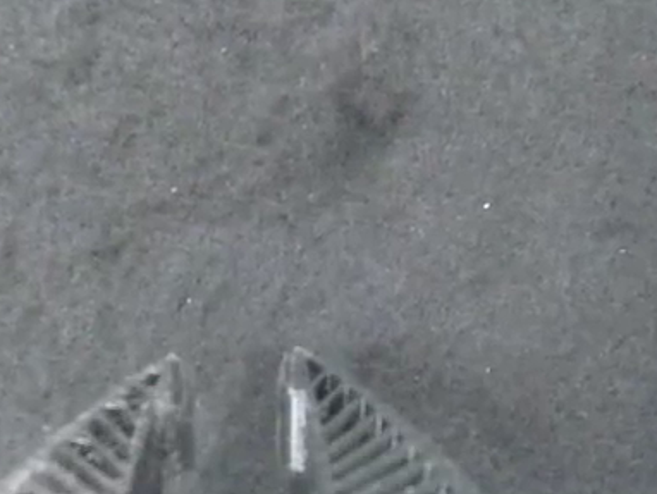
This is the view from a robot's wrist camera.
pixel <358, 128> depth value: 6 in.
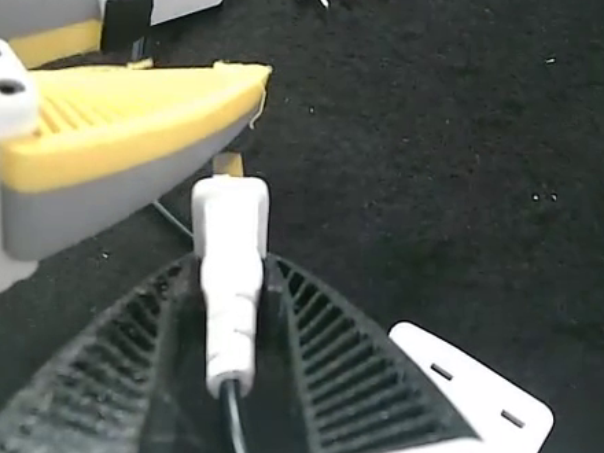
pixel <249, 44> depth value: 10 in.
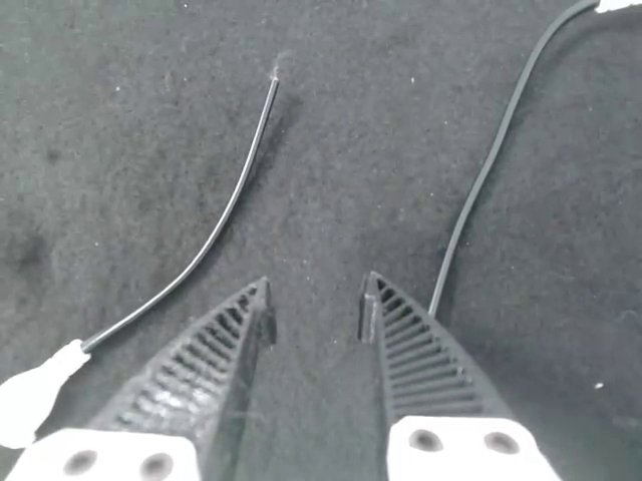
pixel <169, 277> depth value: 7 in.
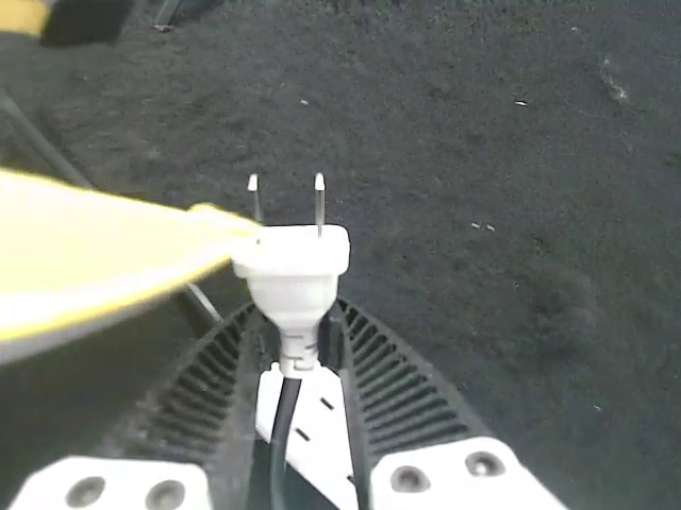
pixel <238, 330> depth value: 4 in.
